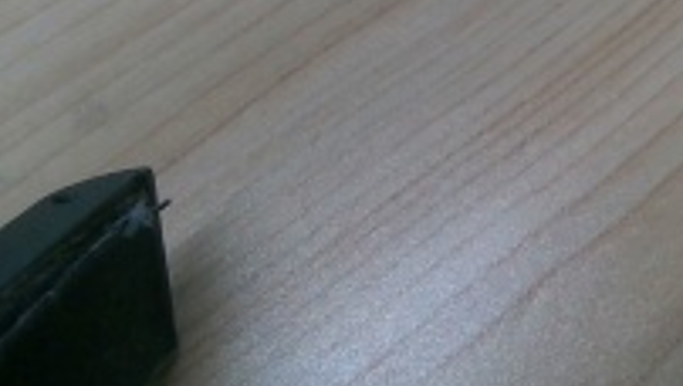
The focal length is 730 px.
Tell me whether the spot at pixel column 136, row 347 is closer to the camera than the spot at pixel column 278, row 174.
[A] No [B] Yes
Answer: B
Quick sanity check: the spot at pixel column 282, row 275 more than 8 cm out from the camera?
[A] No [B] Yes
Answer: B
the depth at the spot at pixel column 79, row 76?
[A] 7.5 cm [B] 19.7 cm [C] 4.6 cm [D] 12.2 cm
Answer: D
